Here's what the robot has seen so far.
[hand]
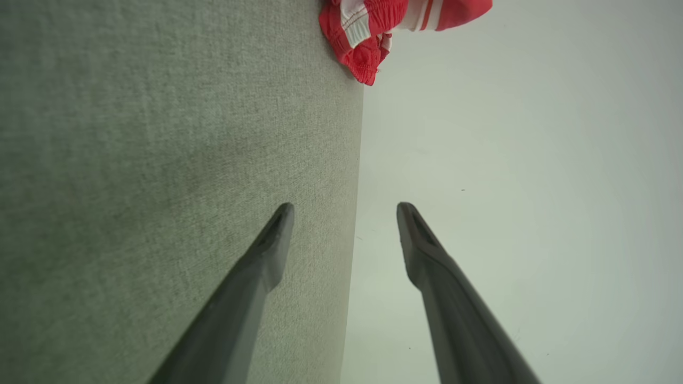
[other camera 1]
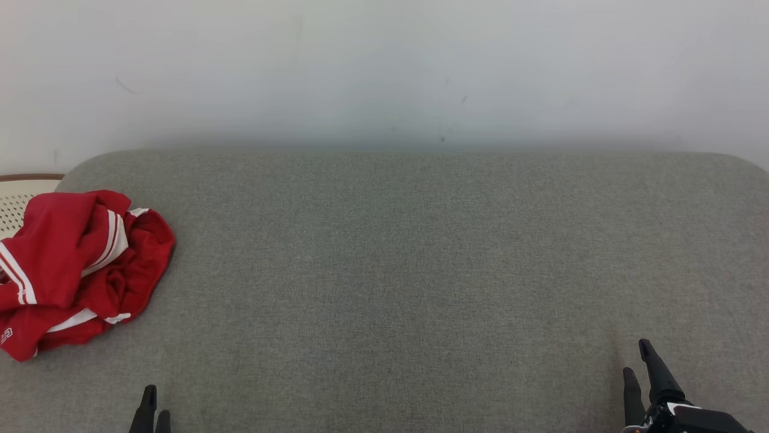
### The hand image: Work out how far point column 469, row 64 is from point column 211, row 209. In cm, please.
~57.4 cm

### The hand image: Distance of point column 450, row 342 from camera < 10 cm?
yes

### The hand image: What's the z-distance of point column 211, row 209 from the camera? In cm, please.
Somewhere near 11.3 cm.

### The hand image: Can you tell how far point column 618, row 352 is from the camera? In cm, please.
Roughly 64.4 cm from the viewpoint.

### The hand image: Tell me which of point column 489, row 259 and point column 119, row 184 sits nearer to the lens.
It's point column 119, row 184.

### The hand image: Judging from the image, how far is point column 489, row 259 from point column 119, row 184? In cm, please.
Approximately 74.8 cm.

